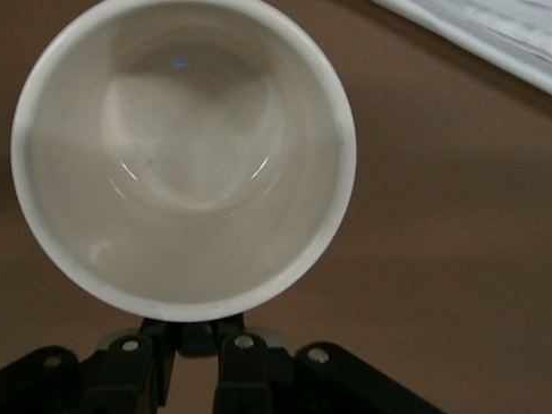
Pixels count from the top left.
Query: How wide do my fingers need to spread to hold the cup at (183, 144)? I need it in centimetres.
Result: About 10.5 cm.
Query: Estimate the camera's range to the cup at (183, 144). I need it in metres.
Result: About 0.203 m.
